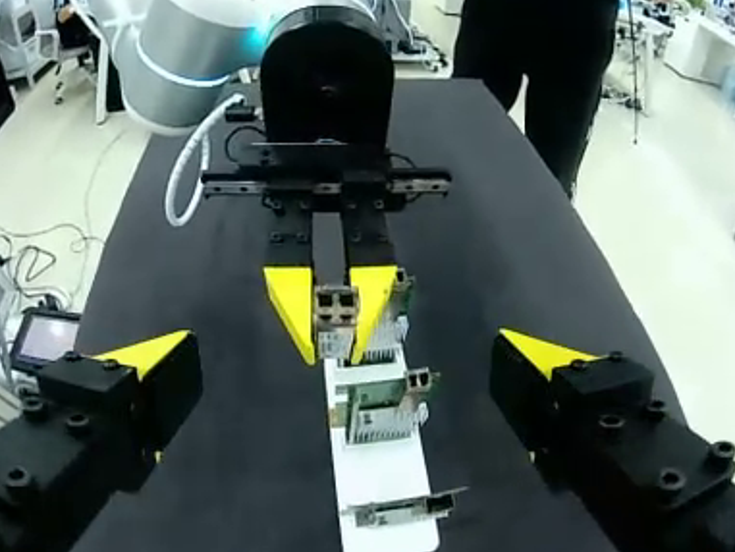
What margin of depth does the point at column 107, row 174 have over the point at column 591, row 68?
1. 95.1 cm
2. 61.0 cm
1.
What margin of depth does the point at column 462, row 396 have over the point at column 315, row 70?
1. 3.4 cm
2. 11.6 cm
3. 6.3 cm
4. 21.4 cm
4.
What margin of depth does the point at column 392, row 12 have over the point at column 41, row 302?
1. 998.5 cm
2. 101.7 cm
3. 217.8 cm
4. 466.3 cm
2.
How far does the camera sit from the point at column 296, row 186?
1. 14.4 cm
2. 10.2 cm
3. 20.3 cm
3.
